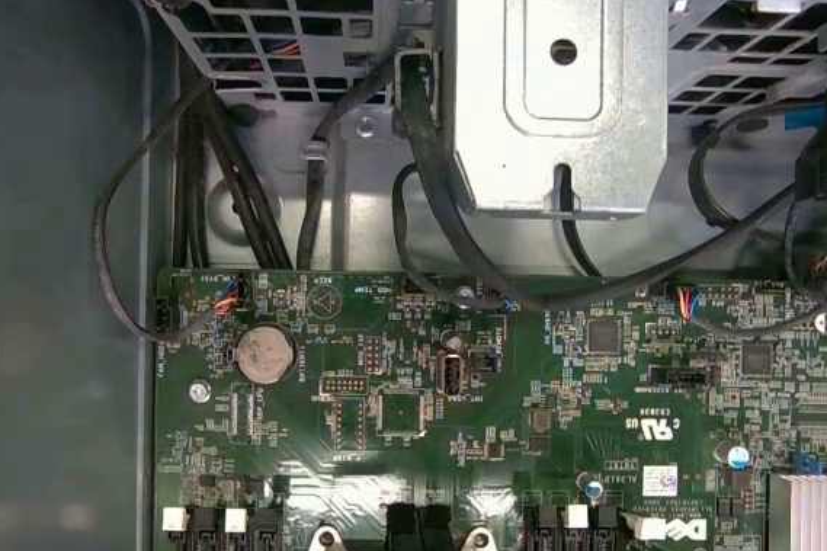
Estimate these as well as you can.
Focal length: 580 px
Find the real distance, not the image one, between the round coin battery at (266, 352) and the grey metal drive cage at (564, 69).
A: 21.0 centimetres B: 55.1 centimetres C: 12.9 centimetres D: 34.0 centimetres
C
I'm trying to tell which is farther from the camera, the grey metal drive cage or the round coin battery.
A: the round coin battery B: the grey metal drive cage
A
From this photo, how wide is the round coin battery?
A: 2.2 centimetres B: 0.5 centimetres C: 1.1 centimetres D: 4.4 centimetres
A
